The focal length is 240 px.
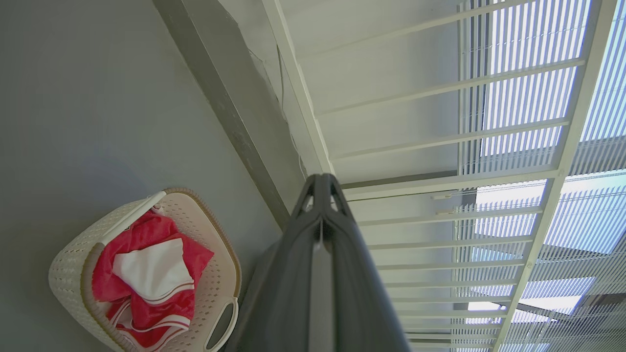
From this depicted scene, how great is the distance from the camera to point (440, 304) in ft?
4.63

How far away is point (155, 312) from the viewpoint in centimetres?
40.1

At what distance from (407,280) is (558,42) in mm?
1291

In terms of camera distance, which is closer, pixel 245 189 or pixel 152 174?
pixel 152 174

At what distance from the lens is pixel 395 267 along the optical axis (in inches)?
52.23

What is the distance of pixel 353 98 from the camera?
1023 mm

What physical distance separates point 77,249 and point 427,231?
1.28 meters

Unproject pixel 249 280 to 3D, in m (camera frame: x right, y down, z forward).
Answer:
(-0.200, 0.354, 0.745)

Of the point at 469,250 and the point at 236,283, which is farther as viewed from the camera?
the point at 469,250

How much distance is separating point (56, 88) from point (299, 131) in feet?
2.68

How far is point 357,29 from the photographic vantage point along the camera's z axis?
85.2 centimetres

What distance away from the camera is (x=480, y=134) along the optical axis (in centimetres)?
79.1

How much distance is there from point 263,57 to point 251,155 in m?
0.41

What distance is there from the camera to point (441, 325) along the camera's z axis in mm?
1474

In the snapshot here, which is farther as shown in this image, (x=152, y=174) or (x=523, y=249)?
(x=523, y=249)

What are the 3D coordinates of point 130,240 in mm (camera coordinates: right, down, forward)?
(-306, 121, 391)

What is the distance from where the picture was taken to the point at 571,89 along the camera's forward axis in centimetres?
69.6

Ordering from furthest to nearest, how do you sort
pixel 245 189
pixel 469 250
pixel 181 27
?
pixel 469 250 > pixel 245 189 > pixel 181 27

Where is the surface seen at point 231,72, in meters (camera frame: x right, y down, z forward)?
(-0.246, -0.294, 0.720)

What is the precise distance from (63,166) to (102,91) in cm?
15.9

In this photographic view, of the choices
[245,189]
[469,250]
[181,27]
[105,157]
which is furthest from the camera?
[469,250]

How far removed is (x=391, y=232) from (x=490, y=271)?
0.57 meters

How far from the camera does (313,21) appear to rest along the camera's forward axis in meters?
0.81
